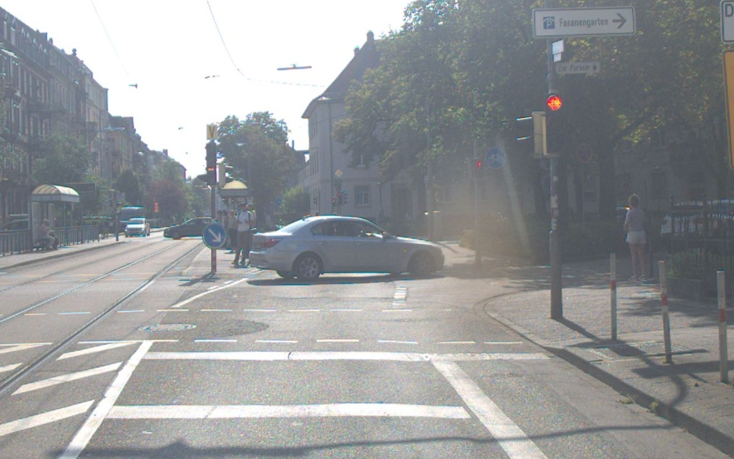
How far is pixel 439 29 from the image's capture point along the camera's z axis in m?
33.9

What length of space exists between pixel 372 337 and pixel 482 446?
591 centimetres

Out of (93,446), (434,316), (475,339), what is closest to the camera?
(93,446)

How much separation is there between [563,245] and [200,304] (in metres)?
16.5

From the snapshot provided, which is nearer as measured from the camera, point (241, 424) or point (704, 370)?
point (241, 424)

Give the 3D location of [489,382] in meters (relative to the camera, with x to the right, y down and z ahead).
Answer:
(1.16, 1.38, 9.65)

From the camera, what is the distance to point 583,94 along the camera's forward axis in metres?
32.3

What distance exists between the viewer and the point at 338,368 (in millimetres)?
10271

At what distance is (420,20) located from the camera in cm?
3513

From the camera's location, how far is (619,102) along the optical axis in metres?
35.3

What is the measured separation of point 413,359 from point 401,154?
54008 mm

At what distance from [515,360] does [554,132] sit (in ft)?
73.8

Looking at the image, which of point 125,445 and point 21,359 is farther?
point 21,359

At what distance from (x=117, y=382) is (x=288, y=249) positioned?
554 inches

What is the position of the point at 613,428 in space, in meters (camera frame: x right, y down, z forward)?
(1.81, 1.40, 7.50)

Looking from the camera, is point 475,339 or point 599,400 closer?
point 599,400

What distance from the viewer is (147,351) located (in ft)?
38.2

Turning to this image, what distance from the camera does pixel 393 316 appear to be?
15668 mm

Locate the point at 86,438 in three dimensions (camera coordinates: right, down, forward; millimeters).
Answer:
(-1921, 1362, 6944)

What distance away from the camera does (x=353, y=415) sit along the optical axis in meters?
7.93

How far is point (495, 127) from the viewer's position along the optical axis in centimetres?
3389

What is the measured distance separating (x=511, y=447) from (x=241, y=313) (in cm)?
951

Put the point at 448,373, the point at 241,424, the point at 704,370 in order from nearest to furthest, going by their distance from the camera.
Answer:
the point at 241,424 < the point at 704,370 < the point at 448,373
